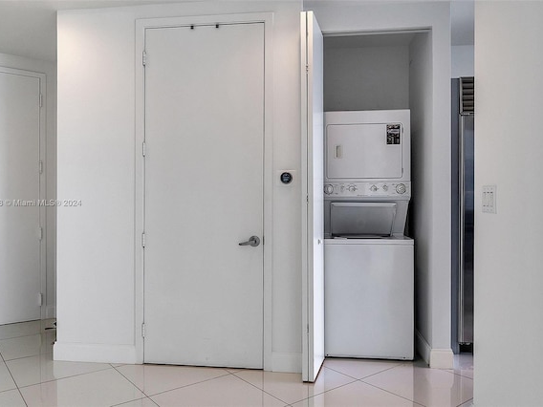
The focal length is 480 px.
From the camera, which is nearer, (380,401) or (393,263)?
(380,401)

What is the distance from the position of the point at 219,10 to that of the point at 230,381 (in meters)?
2.38

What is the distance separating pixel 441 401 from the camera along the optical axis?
266cm

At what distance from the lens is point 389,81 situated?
4022 millimetres

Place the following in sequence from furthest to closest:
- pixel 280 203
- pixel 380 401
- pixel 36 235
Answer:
pixel 36 235
pixel 280 203
pixel 380 401

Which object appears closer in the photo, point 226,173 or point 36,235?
point 226,173

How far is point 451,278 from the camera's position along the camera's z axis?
3.52m

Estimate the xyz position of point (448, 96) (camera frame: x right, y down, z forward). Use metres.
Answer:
(1.18, -0.71, 3.19)

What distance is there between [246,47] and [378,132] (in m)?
1.09

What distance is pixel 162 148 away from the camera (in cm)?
322

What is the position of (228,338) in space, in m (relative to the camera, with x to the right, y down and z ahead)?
(-0.28, 0.89, 3.16)

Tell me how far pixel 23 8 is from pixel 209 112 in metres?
1.46

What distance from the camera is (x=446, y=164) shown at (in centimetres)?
321

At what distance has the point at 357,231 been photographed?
371 centimetres

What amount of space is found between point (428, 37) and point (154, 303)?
261 centimetres

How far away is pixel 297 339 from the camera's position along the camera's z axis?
309 cm

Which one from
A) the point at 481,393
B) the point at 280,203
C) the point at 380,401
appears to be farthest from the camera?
the point at 280,203

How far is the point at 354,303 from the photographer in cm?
336

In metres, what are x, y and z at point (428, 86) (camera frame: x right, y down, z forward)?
(1.08, -0.80, 3.30)

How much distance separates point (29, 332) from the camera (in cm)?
401

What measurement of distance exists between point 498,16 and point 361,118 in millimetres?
1502

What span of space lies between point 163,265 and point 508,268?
214 centimetres

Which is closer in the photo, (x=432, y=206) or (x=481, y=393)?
(x=481, y=393)
